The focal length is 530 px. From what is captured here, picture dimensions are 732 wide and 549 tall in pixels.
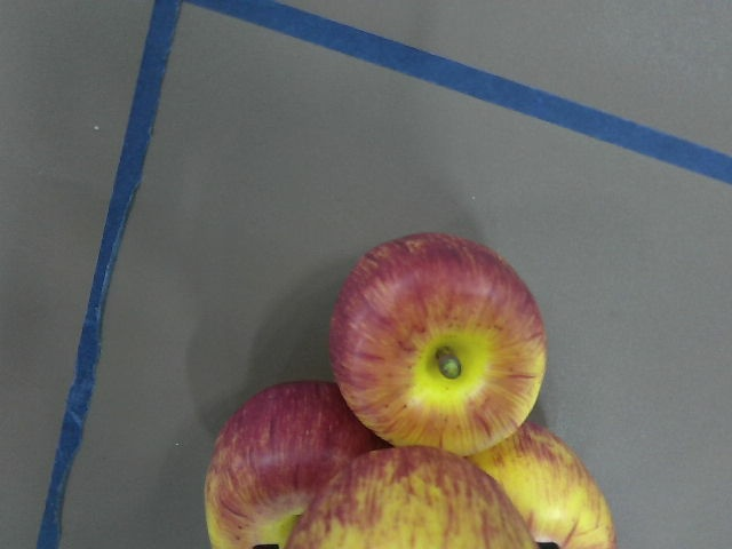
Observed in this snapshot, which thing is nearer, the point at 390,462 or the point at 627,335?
the point at 390,462

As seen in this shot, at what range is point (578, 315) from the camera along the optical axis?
213mm

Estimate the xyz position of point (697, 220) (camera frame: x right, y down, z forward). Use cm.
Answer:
(12.8, -2.2, 20.6)

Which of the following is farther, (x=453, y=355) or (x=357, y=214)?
(x=357, y=214)

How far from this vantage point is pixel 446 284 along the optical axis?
14.8 centimetres

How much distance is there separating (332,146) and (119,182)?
0.269ft

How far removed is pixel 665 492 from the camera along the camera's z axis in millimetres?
229

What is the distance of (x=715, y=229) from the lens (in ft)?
0.678

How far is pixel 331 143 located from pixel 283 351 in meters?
0.084

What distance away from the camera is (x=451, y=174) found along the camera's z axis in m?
0.202

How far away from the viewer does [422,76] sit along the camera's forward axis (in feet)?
0.640

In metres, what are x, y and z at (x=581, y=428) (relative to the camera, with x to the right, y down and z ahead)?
(0.090, 0.063, 0.222)

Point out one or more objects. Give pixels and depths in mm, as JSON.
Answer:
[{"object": "held apple", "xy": [415, 502], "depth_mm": 117}]

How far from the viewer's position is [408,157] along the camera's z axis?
201 millimetres

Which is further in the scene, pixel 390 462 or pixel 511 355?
pixel 511 355

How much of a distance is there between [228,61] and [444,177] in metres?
0.090

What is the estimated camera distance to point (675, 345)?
216 millimetres

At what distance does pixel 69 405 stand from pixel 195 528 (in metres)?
0.075
